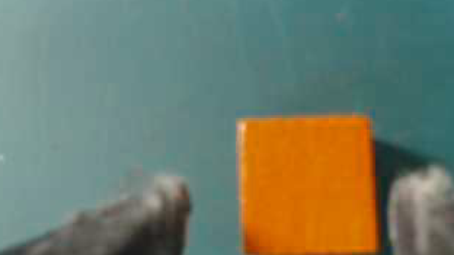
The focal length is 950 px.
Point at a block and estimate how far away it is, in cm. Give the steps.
Location: (306, 185)
Edge pixels: (240, 189), (374, 184)
Apparent span = sqrt((374 - 240)^2 + (189 - 184)^2) = 134 px
Physical span ≈ 2.4 cm
Depth = focal length * physical span / apparent span = 950 * 2.4 / 134 = 17.0 cm
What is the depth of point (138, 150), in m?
0.195
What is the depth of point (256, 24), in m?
0.198
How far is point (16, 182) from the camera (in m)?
0.194
